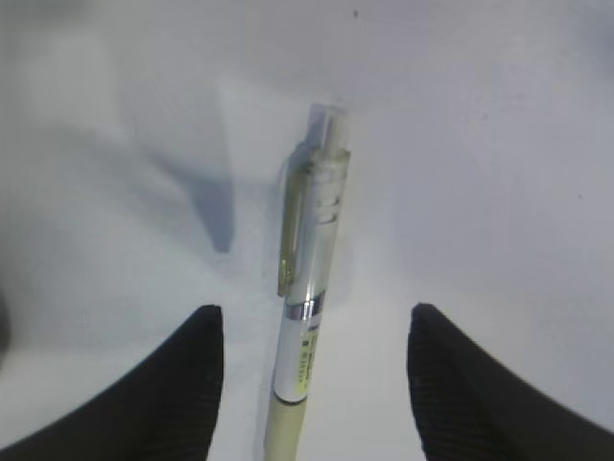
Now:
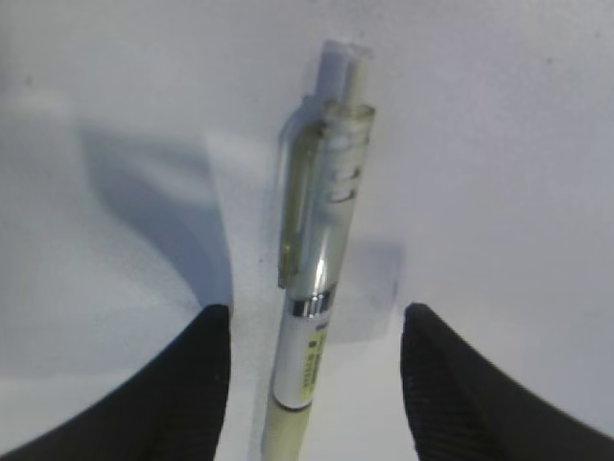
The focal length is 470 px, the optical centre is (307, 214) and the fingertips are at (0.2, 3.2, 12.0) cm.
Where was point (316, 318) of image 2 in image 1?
[308, 320]
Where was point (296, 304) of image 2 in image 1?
[292, 309]
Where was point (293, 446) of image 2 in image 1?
[291, 437]
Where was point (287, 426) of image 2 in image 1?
[285, 419]
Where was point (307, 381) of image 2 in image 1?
[302, 377]
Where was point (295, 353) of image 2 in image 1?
[290, 351]
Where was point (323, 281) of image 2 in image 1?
[314, 289]
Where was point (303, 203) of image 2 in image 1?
[297, 225]
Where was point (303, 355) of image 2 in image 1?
[298, 353]
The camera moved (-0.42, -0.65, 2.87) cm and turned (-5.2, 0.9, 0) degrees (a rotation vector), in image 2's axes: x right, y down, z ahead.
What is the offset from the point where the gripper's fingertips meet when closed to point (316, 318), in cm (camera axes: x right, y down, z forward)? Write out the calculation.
In image 1: (308, 320)
Lens distortion: small
Without the rotation = (308, 320) rotated by (5.2, -0.9, 0) degrees = (301, 276)
Shift in y = 276 - 318 = -42 px
Pixels from centre = 276 - 214 = 62 px
Depth = (focal length * move down - pixels from centre * move ahead) / shift = (470 * (-0.65) - 62 * 2.87) / (-42) = (-305.5 - 177.94) / (-42) = -483.44 / (-42) = 11.5 cm
Right of the camera = (x - centre x) * depth / focal length = (316 - 307) * 11.5 / 470 = 0.2 cm
Down from the camera = (y - centre y) * depth / focal length = (318 - 214) * 11.5 / 470 = 2.5 cm
Offset = (right, down, depth) - fingertips = (0.2, 2.5, 11.5) - (0.2, 3.2, 12.0) = (0.0, -0.7, -0.5) cm
If I closed now, would that point be between the fingertips? yes
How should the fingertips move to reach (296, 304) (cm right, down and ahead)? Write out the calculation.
In image 1: (292, 309)
Lens distortion: small
Without the rotation = (292, 309) rotated by (5.2, -0.9, 0) degrees = (285, 265)
Shift in y = 265 - 304 = -39 px
Pixels from centre = 265 - 214 = 51 px
Depth = (focal length * move down - pixels from centre * move ahead) / shift = (470 * (-0.65) - 51 * 2.87) / (-39) = (-305.5 - 146.37) / (-39) = -451.87 / (-39) = 11.6 cm
Right of the camera = (x - centre x) * depth / focal length = (296 - 307) * 11.6 / 470 = -0.3 cm
Down from the camera = (y - centre y) * depth / focal length = (304 - 214) * 11.6 / 470 = 2.2 cm
Offset = (right, down, depth) - fingertips = (-0.3, 2.2, 11.6) - (0.2, 3.2, 12.0) = (-0.5, -1.0, -0.4) cm
If I closed now, would that point be between the fingertips? maybe
